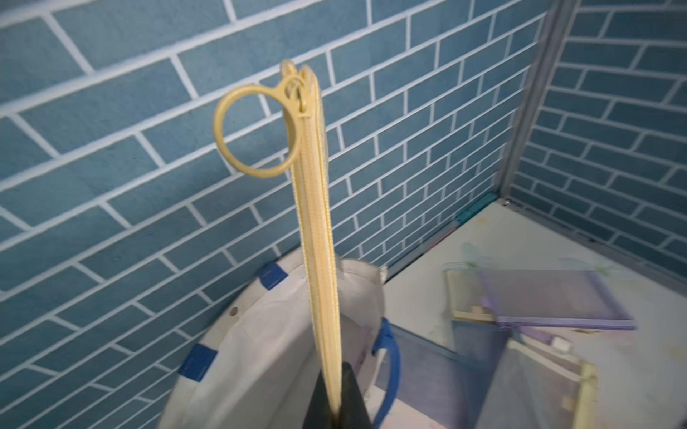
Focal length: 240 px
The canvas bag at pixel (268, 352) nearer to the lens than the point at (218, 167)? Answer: no
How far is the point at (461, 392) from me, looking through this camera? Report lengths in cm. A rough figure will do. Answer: Its depth is about 42 cm.
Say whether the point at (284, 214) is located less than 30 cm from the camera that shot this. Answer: no
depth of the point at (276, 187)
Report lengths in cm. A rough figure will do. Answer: About 34 cm from the camera.
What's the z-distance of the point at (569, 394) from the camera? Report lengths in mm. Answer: Approximately 387 mm.
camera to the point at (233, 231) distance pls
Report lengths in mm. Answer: Roughly 341 mm.
